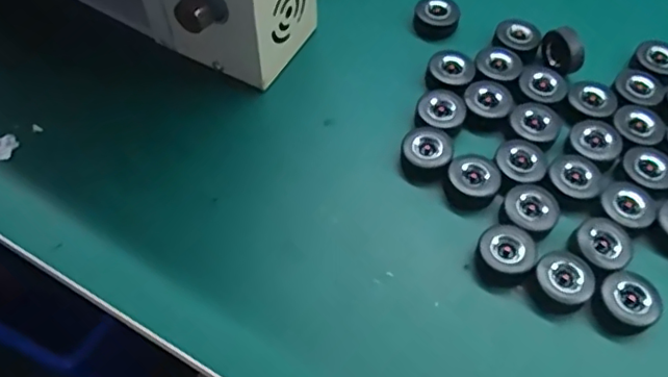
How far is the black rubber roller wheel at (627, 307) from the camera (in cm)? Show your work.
Endpoints: (592, 305), (663, 305)
Physical size ≈ 4.5 cm
Size in pixels = 663 - 592 = 71 px
Focal length ≈ 590 px
Depth = focal length · physical size / size in pixels = 590 · 4.5 / 71 = 37.4 cm
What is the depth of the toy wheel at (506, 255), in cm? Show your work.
Endpoints: (505, 224), (505, 286)
Physical size ≈ 4.1 cm
Size in pixels = 286 - 224 = 62 px
Depth = focal length · physical size / size in pixels = 590 · 4.1 / 62 = 39.0 cm
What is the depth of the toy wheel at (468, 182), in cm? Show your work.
Endpoints: (443, 183), (501, 183)
Physical size ≈ 4.2 cm
Size in pixels = 501 - 443 = 58 px
Depth = focal length · physical size / size in pixels = 590 · 4.2 / 58 = 42.7 cm
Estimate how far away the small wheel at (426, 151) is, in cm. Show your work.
Endpoints: (426, 126), (426, 182)
Physical size ≈ 4.2 cm
Size in pixels = 182 - 126 = 56 px
Depth = focal length · physical size / size in pixels = 590 · 4.2 / 56 = 44.2 cm
